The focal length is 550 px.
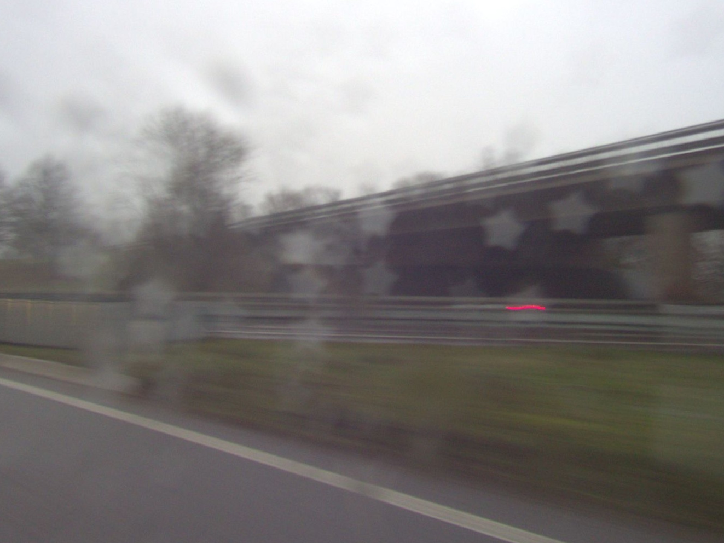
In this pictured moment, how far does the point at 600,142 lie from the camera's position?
83.0 feet

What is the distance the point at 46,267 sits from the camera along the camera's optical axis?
59.4 metres

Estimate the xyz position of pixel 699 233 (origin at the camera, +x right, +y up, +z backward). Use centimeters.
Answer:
(1435, 158, -2382)

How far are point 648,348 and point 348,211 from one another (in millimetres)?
31983

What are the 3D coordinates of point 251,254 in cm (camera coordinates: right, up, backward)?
(-964, 148, -4706)

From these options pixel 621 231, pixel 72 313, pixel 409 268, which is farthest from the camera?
pixel 621 231

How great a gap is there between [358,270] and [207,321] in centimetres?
3255

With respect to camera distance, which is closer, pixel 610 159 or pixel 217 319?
pixel 217 319

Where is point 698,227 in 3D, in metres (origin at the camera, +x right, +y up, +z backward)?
(14.30, 1.83, -23.81)

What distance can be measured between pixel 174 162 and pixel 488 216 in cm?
2782

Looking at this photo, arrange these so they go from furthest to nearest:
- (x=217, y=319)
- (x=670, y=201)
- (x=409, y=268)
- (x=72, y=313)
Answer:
(x=409, y=268)
(x=670, y=201)
(x=217, y=319)
(x=72, y=313)

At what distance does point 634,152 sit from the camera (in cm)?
2311

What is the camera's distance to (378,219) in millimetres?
39626

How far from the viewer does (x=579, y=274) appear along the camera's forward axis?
43841 millimetres

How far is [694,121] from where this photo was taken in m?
22.2

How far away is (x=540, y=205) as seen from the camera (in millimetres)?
28870

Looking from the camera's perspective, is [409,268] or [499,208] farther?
[409,268]

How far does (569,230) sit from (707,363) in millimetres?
41598

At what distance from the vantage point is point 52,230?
54727 mm

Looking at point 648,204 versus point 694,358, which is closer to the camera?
point 694,358

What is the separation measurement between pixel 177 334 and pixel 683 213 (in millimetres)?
21919

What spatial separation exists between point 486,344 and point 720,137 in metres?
16.7

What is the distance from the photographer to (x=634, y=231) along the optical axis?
49.4 metres
